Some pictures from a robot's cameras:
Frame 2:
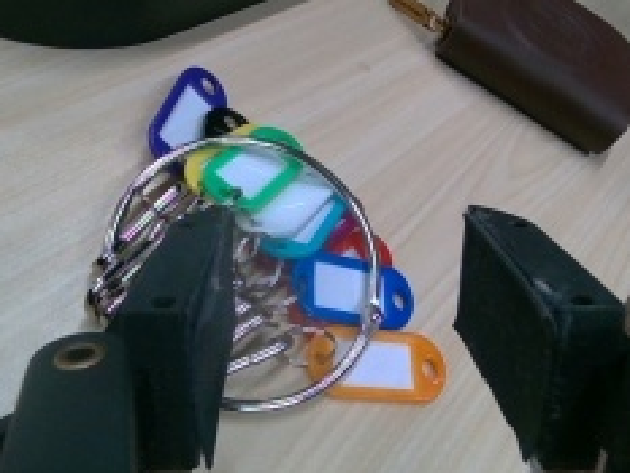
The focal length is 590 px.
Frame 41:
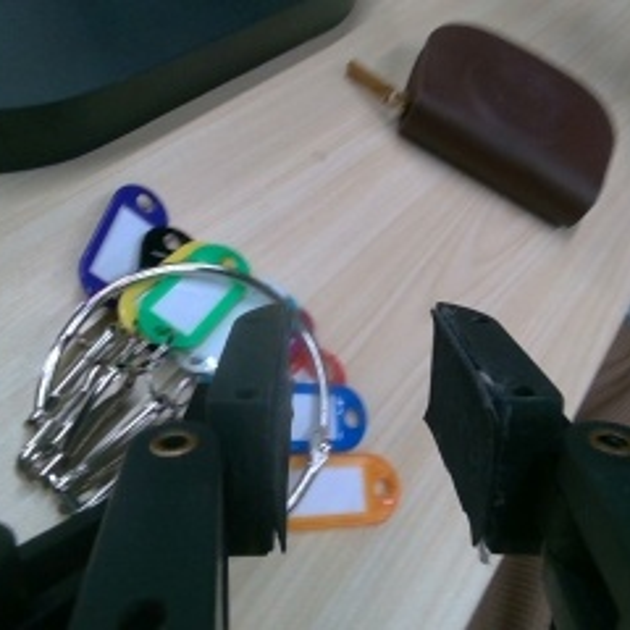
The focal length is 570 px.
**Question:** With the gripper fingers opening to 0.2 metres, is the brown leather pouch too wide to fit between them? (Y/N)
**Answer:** N

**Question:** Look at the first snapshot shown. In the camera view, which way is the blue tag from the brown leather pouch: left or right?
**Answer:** Left

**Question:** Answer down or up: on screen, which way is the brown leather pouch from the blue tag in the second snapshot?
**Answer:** Up

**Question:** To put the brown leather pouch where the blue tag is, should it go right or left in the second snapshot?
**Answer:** Left

